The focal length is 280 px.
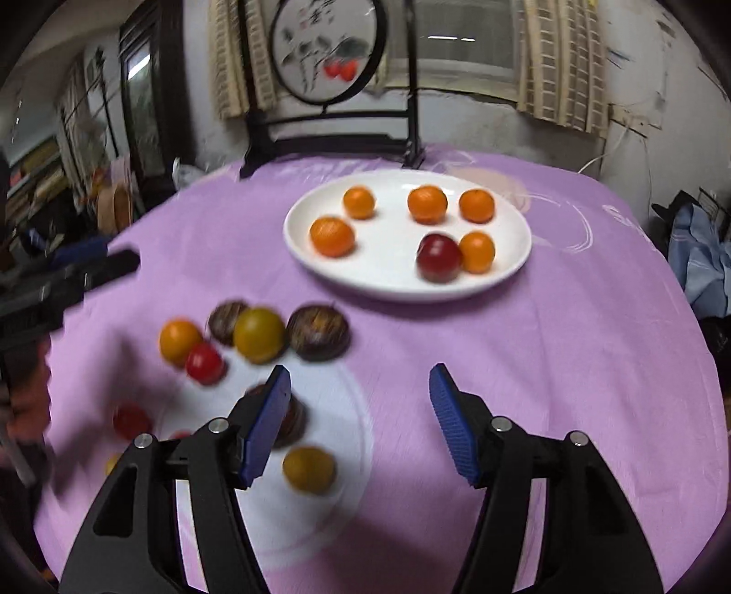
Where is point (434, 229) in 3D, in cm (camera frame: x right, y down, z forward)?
(7.9, -7.5, 29.1)

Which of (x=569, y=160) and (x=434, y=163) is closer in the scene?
(x=434, y=163)

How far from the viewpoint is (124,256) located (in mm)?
102

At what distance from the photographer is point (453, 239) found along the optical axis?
8.31 inches

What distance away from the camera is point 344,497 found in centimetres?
12.1

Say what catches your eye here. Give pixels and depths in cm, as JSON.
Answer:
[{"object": "white plate", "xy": [329, 411], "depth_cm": 16.0}]

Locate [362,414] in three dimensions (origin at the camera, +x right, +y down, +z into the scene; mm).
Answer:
(0, 69, 157)

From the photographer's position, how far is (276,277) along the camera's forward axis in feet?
0.833

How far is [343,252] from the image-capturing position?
0.254 m

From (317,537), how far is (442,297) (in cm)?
16.9

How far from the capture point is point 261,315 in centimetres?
17.8

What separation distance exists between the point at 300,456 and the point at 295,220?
22.6 cm

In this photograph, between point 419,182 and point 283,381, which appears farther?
point 419,182

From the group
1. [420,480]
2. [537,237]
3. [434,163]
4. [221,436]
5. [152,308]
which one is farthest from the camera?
[434,163]

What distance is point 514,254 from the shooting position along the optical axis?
226 mm

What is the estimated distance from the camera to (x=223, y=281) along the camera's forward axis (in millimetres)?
256

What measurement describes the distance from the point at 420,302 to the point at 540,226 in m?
0.204

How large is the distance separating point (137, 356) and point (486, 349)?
0.292 meters
